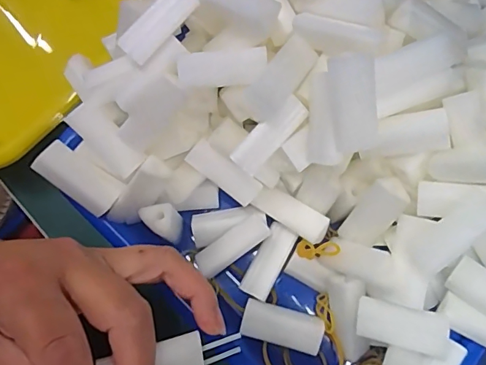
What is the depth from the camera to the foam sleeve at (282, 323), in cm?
25.3
